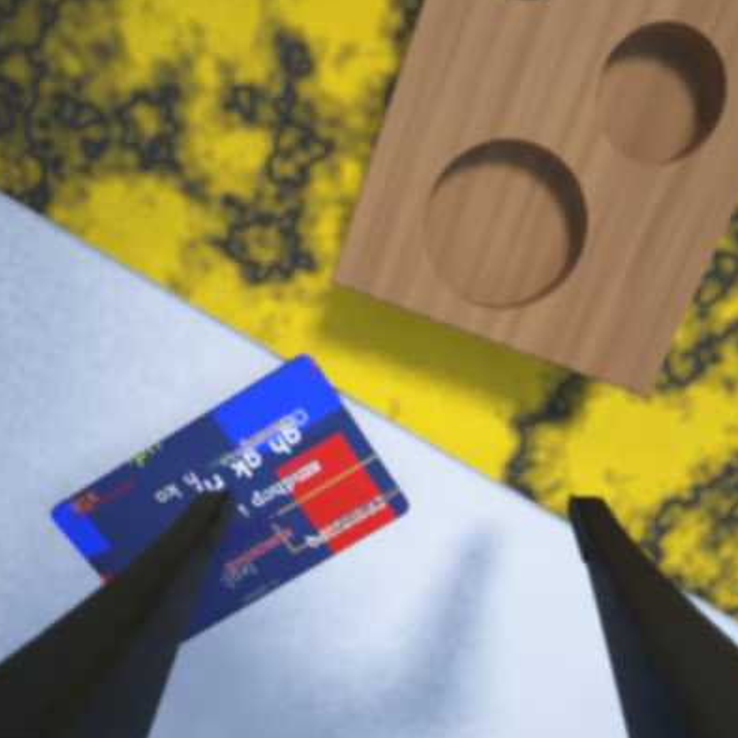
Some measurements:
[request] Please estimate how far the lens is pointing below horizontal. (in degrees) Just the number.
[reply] 77
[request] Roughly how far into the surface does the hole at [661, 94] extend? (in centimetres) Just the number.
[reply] 1.0
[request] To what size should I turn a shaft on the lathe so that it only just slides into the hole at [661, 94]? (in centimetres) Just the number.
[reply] 2.7
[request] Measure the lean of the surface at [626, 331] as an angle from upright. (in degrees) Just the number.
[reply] 90
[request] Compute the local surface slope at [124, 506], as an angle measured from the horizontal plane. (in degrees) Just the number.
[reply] 0
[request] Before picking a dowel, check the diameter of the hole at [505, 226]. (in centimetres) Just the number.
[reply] 3.5
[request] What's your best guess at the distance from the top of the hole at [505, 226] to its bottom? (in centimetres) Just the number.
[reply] 0.9
